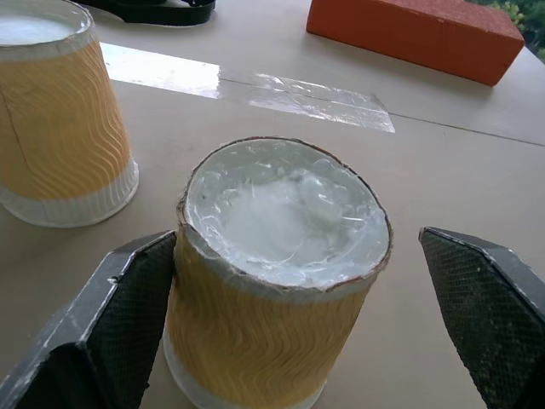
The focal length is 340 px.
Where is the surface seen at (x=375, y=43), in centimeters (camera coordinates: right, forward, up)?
(12.7, 39.4, 19.2)

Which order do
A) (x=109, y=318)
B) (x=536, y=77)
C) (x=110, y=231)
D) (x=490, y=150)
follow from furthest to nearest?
(x=536, y=77) > (x=490, y=150) > (x=110, y=231) > (x=109, y=318)

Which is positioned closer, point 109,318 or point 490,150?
point 109,318

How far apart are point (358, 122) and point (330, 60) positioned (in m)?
0.123

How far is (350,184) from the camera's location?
100 mm

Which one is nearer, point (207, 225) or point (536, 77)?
point (207, 225)

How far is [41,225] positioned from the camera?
0.156m

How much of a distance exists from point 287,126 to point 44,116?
169 mm

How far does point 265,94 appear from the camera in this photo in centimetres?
28.8

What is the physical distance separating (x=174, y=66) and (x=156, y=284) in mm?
259

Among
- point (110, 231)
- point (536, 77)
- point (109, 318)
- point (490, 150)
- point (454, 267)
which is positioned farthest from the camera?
point (536, 77)

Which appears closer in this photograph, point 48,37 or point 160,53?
point 48,37

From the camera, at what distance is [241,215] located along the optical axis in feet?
0.281

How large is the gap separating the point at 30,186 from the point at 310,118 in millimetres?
197

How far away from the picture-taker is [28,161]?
13.4cm

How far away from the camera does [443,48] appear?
0.380 metres

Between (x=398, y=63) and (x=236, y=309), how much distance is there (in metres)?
0.395

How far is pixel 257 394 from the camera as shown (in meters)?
0.099

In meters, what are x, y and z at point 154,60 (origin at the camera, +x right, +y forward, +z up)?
(-0.101, 0.295, 0.129)

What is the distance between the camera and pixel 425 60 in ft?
1.289

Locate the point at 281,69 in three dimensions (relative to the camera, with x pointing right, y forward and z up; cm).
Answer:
(1.3, 32.7, 13.3)

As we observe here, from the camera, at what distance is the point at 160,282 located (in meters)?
0.086
